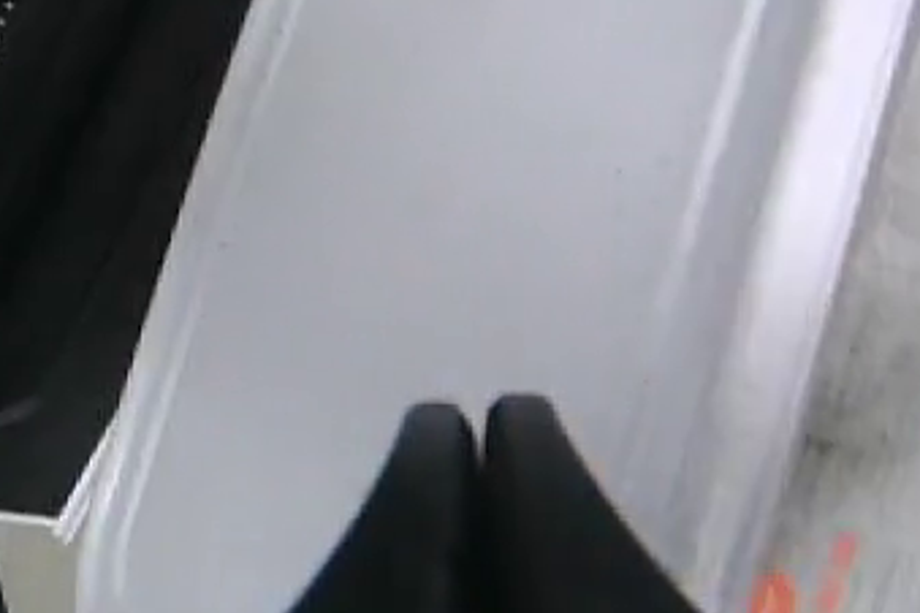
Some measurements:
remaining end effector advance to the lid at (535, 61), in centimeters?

7.0 centimeters

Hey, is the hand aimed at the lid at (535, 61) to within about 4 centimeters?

Yes

